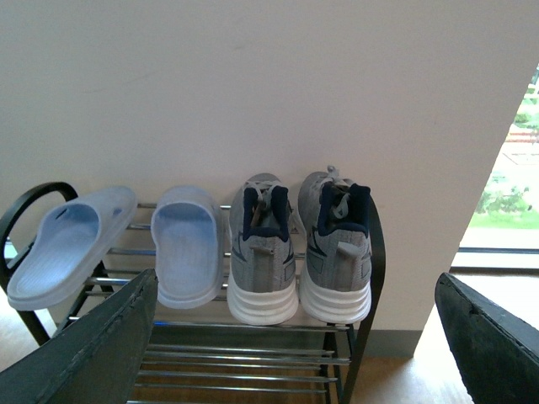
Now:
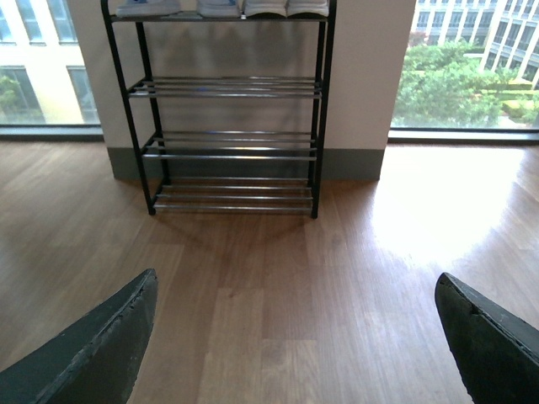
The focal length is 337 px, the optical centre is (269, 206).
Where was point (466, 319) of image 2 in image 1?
on the gripper
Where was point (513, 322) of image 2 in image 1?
on the gripper
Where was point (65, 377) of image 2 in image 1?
on the gripper
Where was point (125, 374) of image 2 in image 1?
on the gripper
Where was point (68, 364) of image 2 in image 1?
on the gripper
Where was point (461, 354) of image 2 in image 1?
on the gripper
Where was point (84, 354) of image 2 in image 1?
on the gripper
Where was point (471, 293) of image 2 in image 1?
on the gripper
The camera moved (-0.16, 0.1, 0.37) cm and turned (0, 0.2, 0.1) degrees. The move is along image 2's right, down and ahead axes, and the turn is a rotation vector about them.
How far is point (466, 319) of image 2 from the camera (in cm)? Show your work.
Match in image 1: it moves with the camera, so can't triangulate
Estimated depth ≈ 8.4 cm
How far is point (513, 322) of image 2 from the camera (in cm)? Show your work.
Match in image 1: it moves with the camera, so can't triangulate
Estimated depth ≈ 7.6 cm
